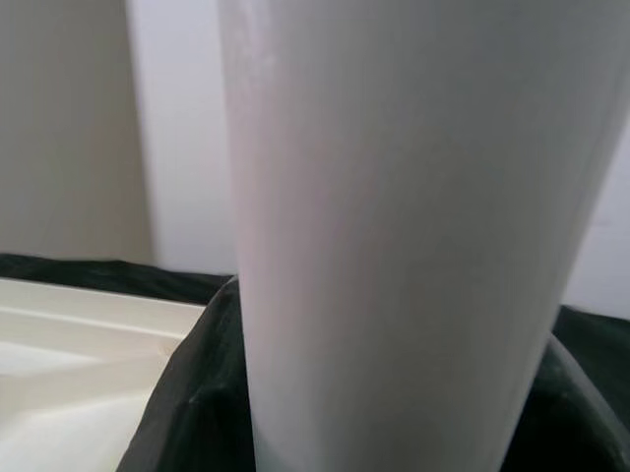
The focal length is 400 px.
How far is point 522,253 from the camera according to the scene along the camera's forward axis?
50mm

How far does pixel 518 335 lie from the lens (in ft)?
0.185

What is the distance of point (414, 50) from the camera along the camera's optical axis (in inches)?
1.55

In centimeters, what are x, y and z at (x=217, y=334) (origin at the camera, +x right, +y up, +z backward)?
(-1.6, -1.8, -6.5)

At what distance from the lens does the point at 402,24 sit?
39 millimetres

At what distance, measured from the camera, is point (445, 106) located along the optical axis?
41 mm

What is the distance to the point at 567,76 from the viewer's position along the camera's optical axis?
43 mm

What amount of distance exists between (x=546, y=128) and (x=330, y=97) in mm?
25

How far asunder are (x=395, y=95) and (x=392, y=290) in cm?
2.3

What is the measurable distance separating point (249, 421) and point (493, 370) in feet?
0.122

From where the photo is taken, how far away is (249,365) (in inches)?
2.39

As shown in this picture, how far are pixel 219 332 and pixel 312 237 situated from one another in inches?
1.09

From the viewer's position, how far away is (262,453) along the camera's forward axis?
0.204 ft

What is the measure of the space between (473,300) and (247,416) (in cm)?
3.8

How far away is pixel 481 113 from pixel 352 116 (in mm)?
13

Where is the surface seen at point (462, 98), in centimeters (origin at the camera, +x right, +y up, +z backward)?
(1.5, 1.3, -4.1)

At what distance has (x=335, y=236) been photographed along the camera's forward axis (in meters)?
0.048

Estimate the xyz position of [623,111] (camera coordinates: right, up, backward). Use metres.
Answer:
(0.051, 0.019, -0.065)
